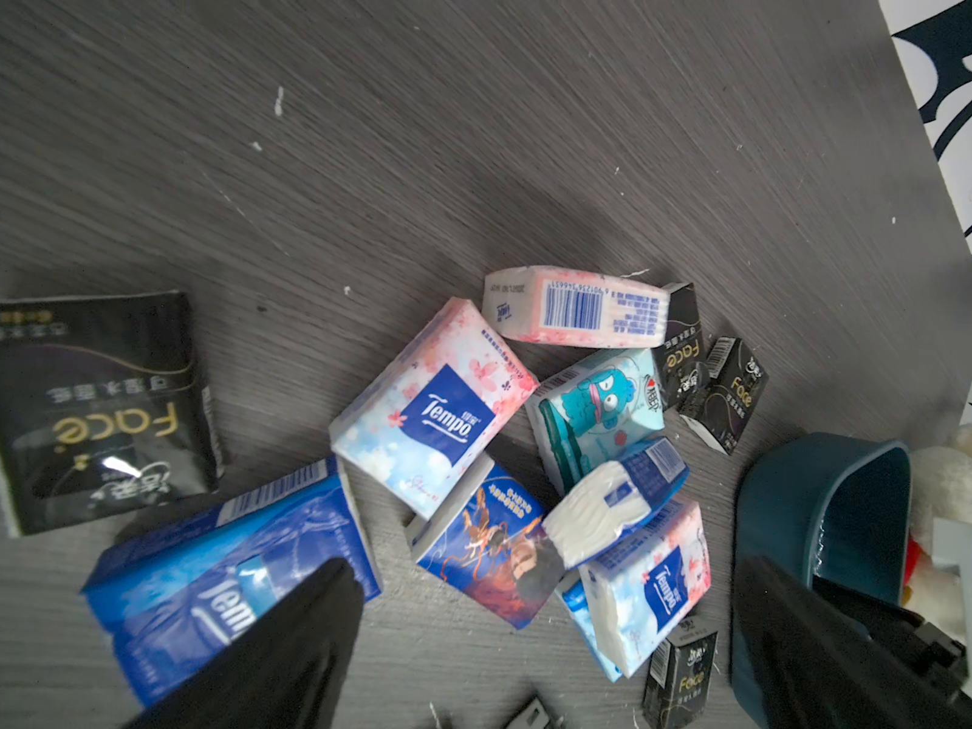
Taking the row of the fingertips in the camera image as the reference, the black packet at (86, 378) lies above it.
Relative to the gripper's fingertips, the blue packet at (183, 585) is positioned 0.113 metres to the left, 0.033 metres down and 0.022 metres forward.
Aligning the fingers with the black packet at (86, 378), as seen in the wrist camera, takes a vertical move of 0.029 metres up.
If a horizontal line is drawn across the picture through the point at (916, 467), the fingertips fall below it.
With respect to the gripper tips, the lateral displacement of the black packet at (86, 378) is 0.130 metres to the left.
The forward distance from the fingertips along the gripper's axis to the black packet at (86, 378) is 0.039 metres.
